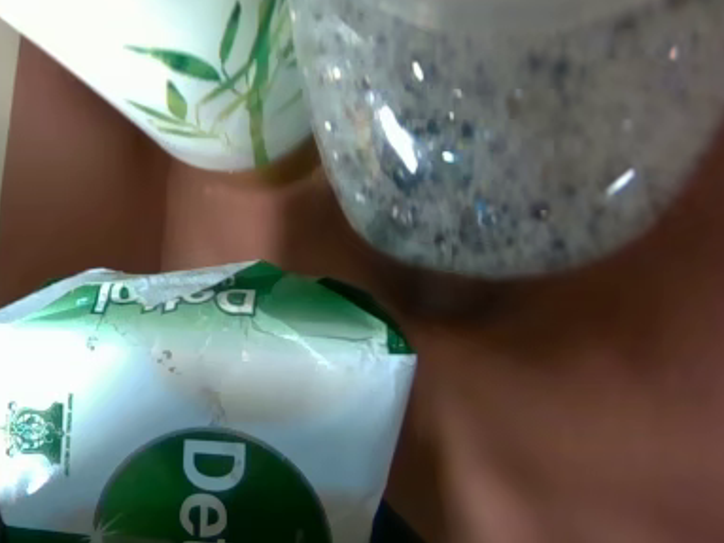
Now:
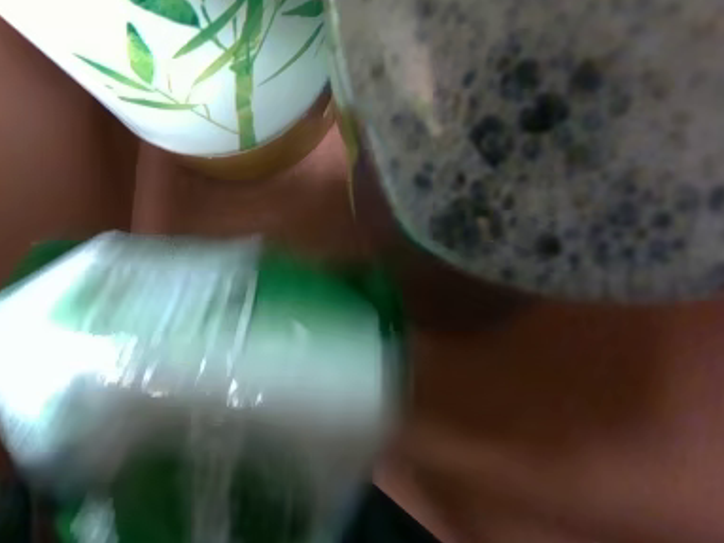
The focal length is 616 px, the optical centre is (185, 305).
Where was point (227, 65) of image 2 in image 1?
[242, 105]
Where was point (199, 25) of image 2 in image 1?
[220, 80]
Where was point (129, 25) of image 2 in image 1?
[168, 81]
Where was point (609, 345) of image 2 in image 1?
[568, 329]
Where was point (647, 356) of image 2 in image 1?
[600, 338]
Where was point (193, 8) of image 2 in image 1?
[215, 69]
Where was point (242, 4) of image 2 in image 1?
[253, 64]
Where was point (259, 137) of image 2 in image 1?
[271, 155]
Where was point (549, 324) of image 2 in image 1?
[517, 311]
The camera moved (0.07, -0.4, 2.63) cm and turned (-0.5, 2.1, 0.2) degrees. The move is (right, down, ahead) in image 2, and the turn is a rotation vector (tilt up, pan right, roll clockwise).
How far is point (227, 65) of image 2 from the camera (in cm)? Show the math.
Match in image 1: (242, 105)
Lens distortion: small
With the camera's turn undone = (242, 105) rotated by (0.5, -2.1, -0.2) degrees = (219, 99)
Disparity in y = 99 - 65 = 34 px
Pixels from centre = 99 - 305 = -206 px
Depth = (focal length * move down - pixels from centre * move ahead) / disparity = (616 * (-0.4) - (-206) * 2.63) / 34 = (-246.4 - (-541.78)) / 34 = 295.38 / 34 = 8.7 cm
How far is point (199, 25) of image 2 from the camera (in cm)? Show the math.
Match in image 1: (220, 80)
Lens distortion: small
With the camera's turn undone = (220, 80) rotated by (0.5, -2.1, -0.2) degrees = (197, 74)
Disparity in y = 74 - 25 = 49 px
Pixels from centre = 74 - 305 = -231 px
Depth = (focal length * move down - pixels from centre * move ahead) / disparity = (616 * (-0.4) - (-231) * 2.63) / 49 = (-246.4 - (-607.53)) / 49 = 361.13 / 49 = 7.4 cm
